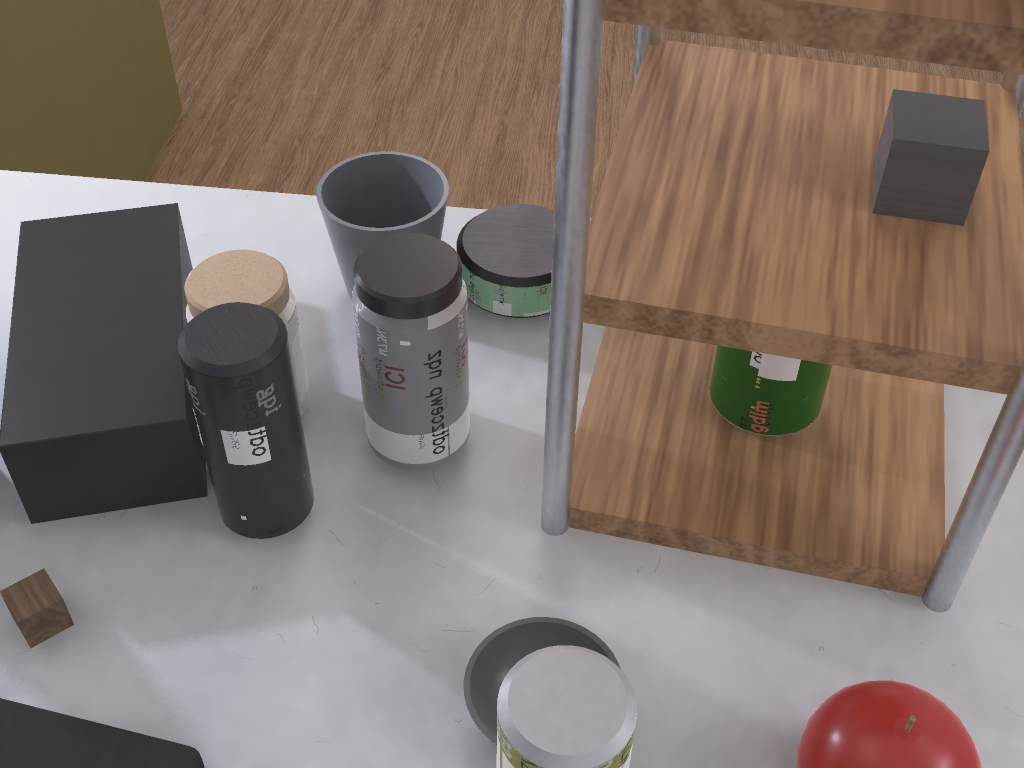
> So is the spot at (x=215, y=248) further from the camera than 2100 millimeters, would you say? Return a boolean.
false
> So is the cup located at (x=379, y=202) further from the camera than 1000 millimeters, would you say? Return a boolean.
false
> So is the box located at (x=100, y=366) further from the camera than 400 millimeters, would you say? Return a boolean.
true
> So is the can located at (x=509, y=260) further from the camera than 500 millimeters, would you say? Return a boolean.
true
